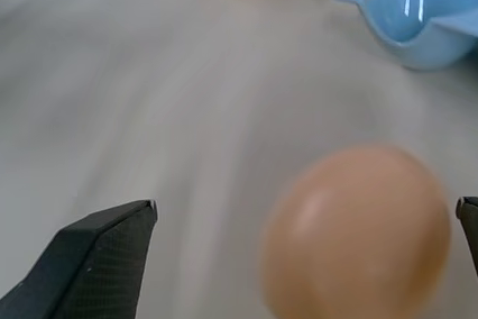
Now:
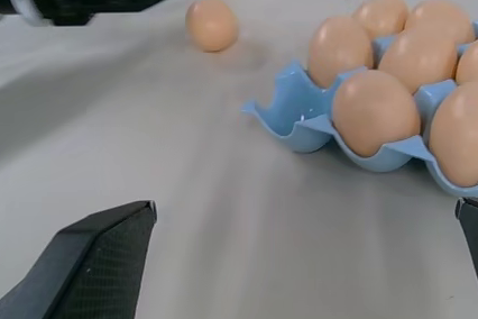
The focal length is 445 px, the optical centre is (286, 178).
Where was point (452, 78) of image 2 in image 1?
out of view
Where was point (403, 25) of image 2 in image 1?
out of view
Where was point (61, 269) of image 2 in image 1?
on the gripper
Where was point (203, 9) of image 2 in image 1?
out of view
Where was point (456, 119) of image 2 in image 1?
out of view
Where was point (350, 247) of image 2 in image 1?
out of view
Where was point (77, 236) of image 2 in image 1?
on the gripper
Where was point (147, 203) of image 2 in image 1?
on the gripper
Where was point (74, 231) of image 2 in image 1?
on the gripper
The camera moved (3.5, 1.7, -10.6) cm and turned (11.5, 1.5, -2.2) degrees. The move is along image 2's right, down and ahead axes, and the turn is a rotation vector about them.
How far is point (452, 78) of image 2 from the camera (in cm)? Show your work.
Same point in image 1: out of view, so can't triangulate
Depth by eye ≈ 25.9 cm
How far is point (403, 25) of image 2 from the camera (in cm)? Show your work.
Same point in image 1: out of view, so can't triangulate
Depth by eye ≈ 29.8 cm
